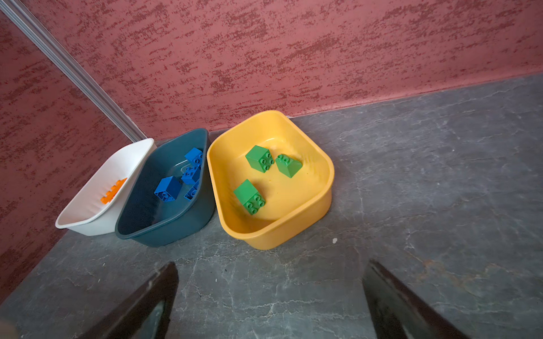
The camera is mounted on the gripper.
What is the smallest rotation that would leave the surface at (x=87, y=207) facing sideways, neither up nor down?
about 3°

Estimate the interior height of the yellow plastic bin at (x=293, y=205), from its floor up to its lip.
about 6 centimetres

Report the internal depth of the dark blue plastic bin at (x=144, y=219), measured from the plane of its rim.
about 6 centimetres

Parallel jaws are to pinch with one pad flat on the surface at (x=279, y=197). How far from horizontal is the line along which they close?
about 88°

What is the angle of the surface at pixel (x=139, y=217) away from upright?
about 6°

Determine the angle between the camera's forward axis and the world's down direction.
about 47°

